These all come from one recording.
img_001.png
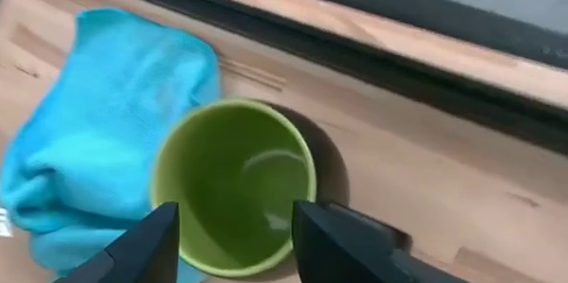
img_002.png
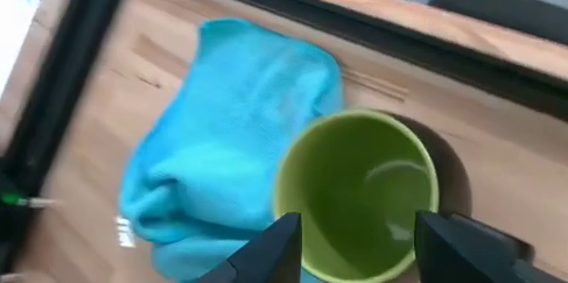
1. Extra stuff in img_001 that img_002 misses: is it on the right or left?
right
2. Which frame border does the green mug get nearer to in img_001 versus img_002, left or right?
left
